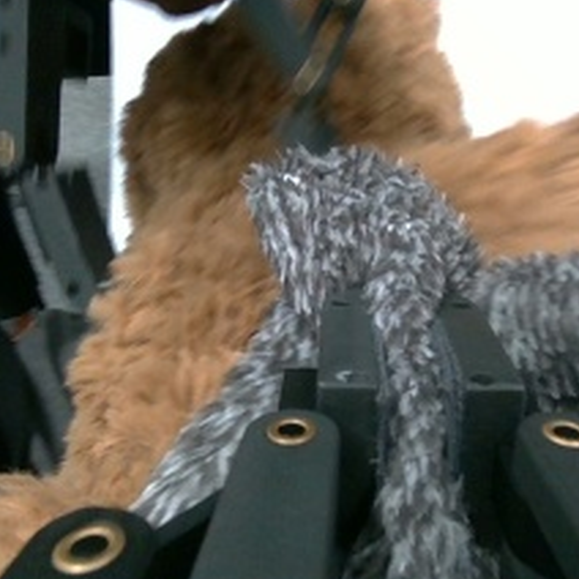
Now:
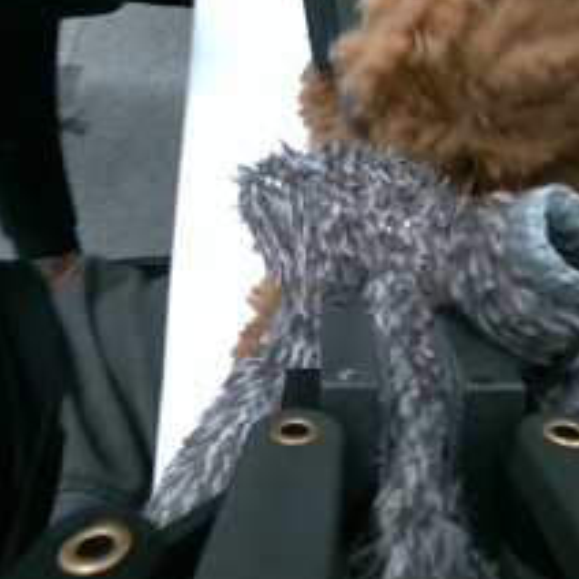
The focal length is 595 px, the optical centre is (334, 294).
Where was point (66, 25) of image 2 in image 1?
hidden
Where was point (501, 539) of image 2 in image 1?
on the gripper
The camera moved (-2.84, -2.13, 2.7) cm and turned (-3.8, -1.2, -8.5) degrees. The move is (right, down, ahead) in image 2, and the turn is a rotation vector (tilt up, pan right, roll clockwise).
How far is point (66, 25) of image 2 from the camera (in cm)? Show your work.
In image 1: hidden, so can't triangulate
Depth ≈ 152.0 cm
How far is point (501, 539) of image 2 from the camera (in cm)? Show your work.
In image 1: it moves with the camera, so can't triangulate
Depth ≈ 7.5 cm
